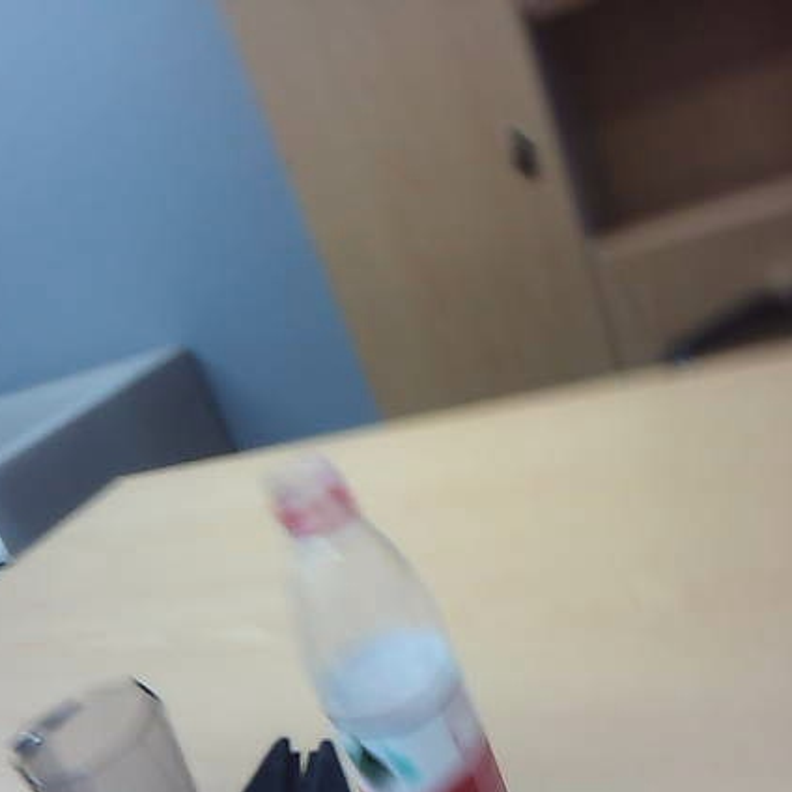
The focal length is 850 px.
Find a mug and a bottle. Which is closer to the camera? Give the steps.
Mug: at (116, 781), depth ~ 45.3 cm
Bottle: at (389, 701), depth ~ 34.8 cm
Depths: 34.8 < 45.3
Closer: bottle
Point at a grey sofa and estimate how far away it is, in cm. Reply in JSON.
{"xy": [86, 451], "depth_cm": 212.7}
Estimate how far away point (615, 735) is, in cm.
47.6
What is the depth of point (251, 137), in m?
2.18
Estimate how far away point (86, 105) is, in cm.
229.3
